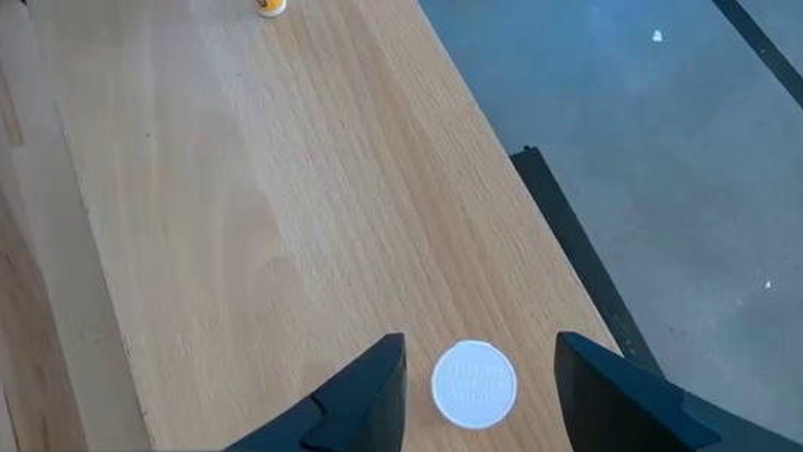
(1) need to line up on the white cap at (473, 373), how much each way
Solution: left 0.1 inches; down 1.0 inches
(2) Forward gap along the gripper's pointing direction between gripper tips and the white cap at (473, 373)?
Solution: 1.2 inches
